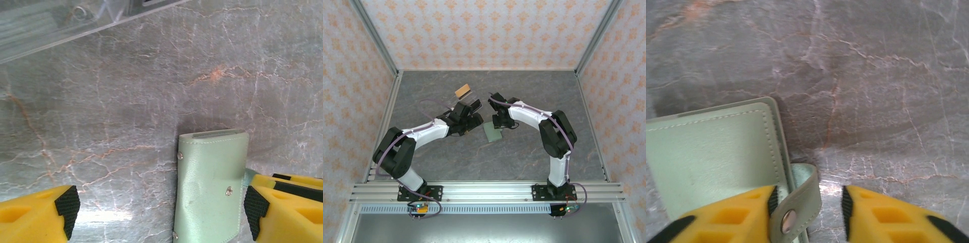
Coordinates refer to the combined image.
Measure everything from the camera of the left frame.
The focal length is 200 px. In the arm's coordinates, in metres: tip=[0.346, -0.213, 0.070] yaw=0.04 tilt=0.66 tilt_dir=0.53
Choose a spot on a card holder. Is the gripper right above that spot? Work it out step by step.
Card holder: at (212, 187)
Going straight down, the gripper lands at: (116, 161)
Error right in the image ≈ 0.076 m
Error up in the image ≈ -0.033 m
Image right, in the arm's axes = (cos(yaw), sin(yaw)) = (cos(0.04), sin(0.04)) = (0.999, 0.040)
Image up, in the arm's axes = (-sin(yaw), cos(yaw)) = (-0.040, 0.999)
Move = error right × image right + error up × image up = 0.076 × (0.999, 0.040) + (-0.033) × (-0.040, 0.999) = (0.077, -0.030) m
New position = tip + move = (0.346, -0.213) + (0.077, -0.030) = (0.423, -0.243) m
Distance to move = √(0.077² + (-0.030)²) = 0.083 m
Lined up (within 0.02 m)? 0.083 ≥ 0.02, so no
